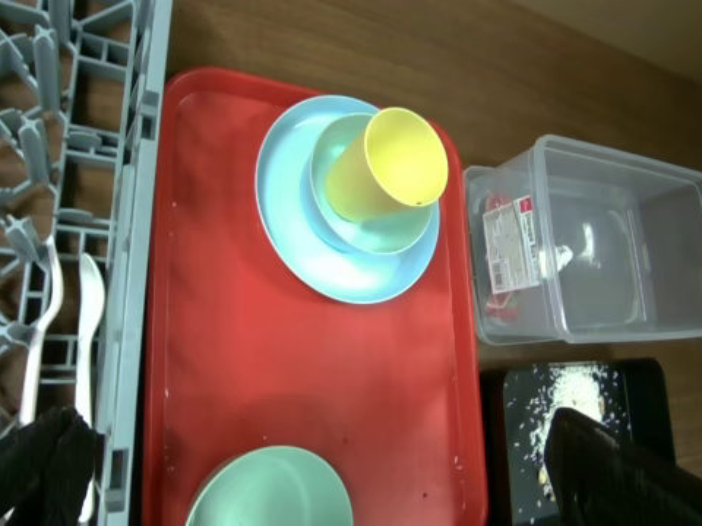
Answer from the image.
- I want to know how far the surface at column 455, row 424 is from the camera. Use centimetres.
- Maybe 44.8 centimetres.
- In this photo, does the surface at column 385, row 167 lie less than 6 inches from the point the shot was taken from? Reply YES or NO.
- NO
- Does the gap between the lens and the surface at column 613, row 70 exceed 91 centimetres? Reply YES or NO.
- NO
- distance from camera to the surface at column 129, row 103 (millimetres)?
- Around 333 millimetres.
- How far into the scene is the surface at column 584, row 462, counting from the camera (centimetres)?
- Depth: 8.5 centimetres.
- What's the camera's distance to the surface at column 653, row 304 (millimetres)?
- Maybe 630 millimetres.
